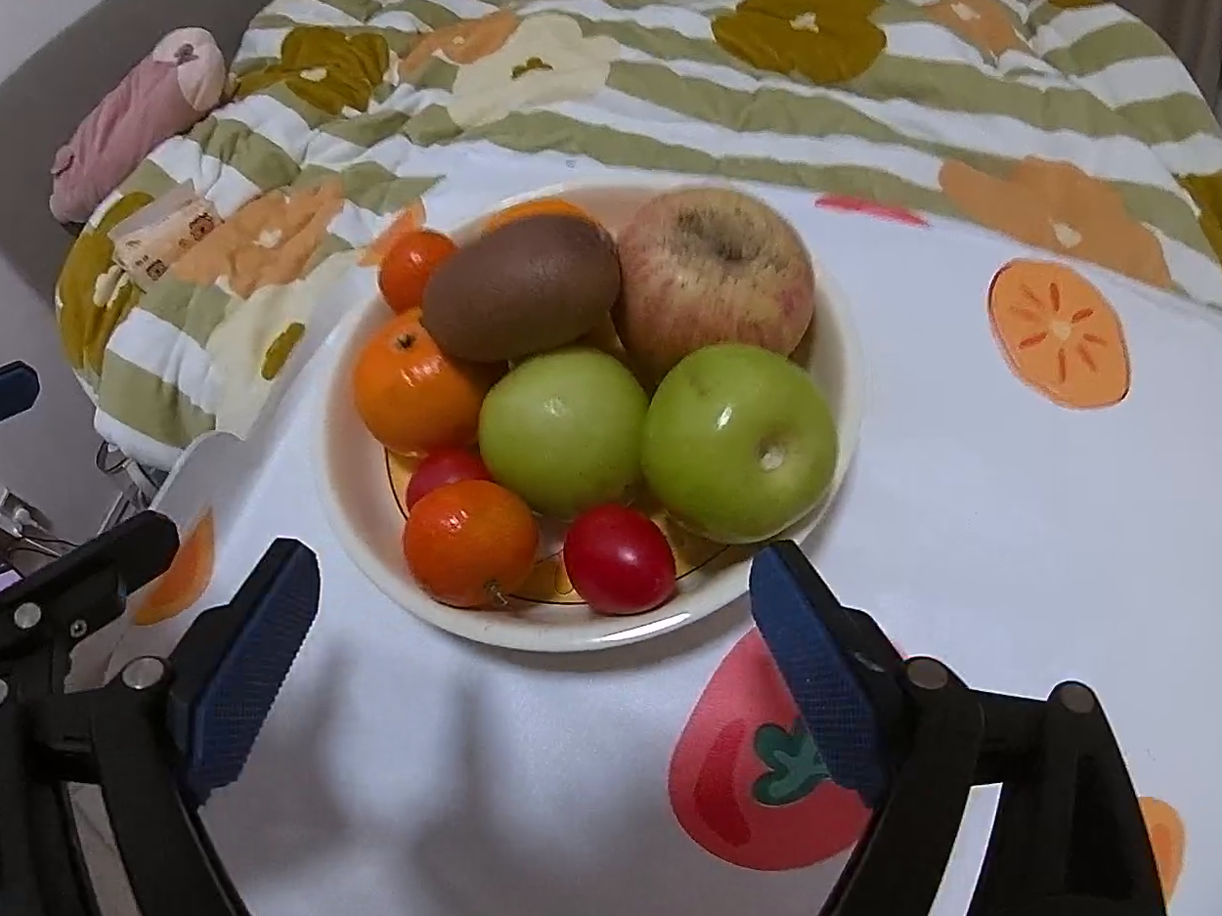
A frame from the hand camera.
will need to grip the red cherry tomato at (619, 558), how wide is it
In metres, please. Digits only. 0.029
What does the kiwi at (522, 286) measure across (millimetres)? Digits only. 40
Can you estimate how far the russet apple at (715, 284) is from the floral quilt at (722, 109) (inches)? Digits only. 22.8
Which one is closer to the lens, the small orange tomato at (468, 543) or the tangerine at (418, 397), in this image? small orange tomato
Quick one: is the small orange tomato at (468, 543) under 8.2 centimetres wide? yes
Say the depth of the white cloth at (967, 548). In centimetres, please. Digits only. 15.9
